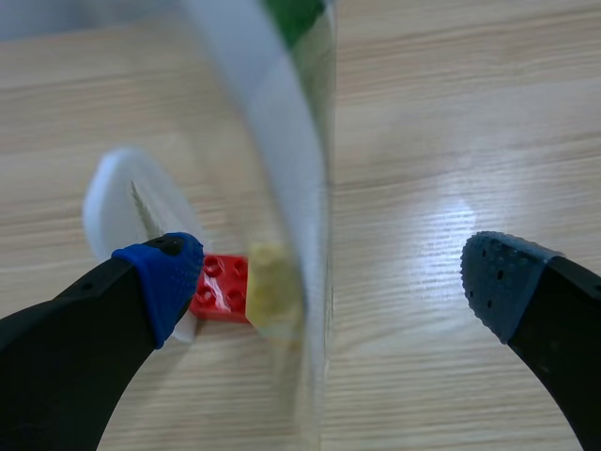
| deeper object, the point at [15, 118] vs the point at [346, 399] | The point at [15, 118] |
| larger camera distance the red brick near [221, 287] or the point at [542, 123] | The point at [542, 123] |
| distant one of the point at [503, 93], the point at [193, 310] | The point at [503, 93] |
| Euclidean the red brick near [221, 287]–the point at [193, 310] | 0.020 m |
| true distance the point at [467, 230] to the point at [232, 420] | 0.163 m |
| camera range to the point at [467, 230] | 0.212 m |
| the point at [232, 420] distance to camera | 0.182 m |
